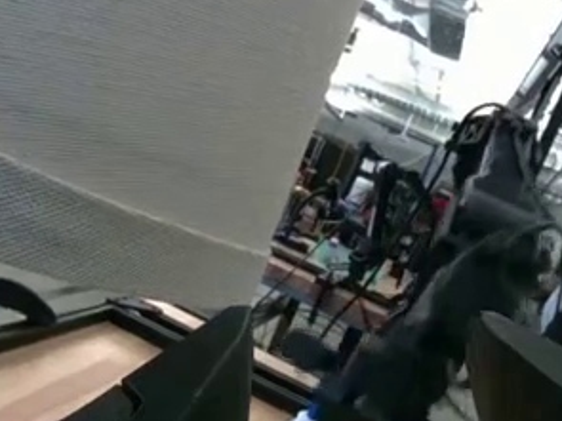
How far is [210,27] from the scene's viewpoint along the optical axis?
0.404ft

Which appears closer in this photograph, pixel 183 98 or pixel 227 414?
pixel 227 414

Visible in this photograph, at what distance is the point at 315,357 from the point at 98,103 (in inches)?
15.96

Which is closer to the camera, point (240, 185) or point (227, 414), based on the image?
point (227, 414)

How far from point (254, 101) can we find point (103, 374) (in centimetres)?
59.9

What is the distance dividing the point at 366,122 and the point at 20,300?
13.784 feet

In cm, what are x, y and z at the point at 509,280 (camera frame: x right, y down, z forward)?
(16.3, 5.0, 42.8)

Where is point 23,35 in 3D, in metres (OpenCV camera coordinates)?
(-0.039, -0.027, 0.097)

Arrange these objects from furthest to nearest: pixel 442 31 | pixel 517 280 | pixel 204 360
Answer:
pixel 442 31
pixel 517 280
pixel 204 360

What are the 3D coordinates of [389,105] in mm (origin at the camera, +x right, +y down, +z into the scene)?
(824, -787, 4648)

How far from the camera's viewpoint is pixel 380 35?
4648 millimetres

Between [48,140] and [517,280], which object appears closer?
[48,140]

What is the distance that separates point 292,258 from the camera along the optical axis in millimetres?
2096

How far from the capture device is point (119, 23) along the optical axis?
0.355ft

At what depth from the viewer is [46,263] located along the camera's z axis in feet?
0.341

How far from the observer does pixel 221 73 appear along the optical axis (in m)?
0.128

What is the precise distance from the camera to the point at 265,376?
855mm

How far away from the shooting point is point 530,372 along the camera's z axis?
3.19 inches

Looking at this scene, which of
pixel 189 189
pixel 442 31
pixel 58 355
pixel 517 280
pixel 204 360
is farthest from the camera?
pixel 442 31

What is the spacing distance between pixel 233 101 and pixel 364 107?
468.3cm

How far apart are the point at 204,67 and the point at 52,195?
41 mm

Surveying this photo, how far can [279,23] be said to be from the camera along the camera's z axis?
0.136m
